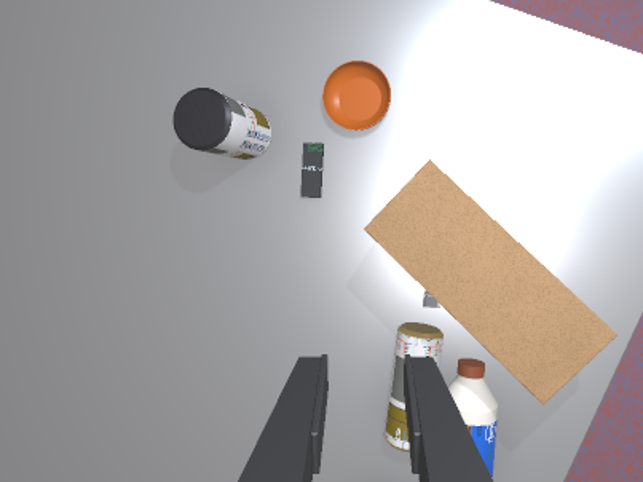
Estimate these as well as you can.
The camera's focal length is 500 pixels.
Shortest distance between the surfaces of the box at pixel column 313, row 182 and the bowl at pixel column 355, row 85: 3.1 centimetres
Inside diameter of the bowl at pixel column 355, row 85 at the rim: 8.0 centimetres
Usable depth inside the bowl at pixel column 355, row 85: 2.2 centimetres
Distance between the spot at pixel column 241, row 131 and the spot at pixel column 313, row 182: 11.2 centimetres
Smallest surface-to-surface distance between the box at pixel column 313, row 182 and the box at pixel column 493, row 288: 8.7 centimetres
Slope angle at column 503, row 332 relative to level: 0°
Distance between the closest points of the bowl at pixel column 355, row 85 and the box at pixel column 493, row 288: 8.7 centimetres
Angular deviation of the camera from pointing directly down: 16°
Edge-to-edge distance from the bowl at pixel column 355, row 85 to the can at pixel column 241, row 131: 7.7 centimetres
